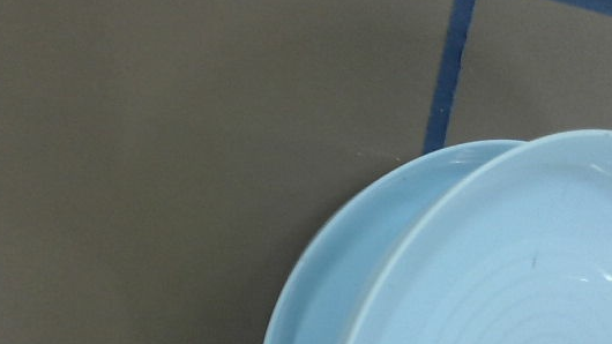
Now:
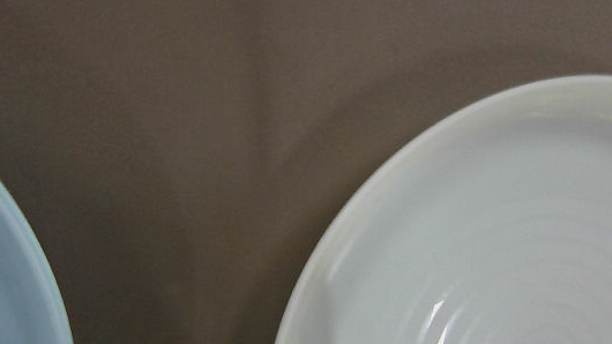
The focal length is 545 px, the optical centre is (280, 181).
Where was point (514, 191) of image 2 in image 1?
out of view
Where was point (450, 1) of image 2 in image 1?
out of view
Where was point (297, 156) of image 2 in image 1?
out of view
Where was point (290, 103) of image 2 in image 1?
out of view
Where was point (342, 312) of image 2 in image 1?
out of view
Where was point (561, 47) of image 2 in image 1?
out of view
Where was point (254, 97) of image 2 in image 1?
out of view
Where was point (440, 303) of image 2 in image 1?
out of view
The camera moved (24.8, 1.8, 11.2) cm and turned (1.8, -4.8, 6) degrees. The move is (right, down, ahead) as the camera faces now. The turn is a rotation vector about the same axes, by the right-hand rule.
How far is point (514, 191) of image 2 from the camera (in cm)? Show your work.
Same point in image 1: out of view, so can't triangulate
Depth ≈ 15.6 cm
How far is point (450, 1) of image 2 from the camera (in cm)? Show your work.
Same point in image 1: out of view, so can't triangulate
Depth ≈ 15.6 cm
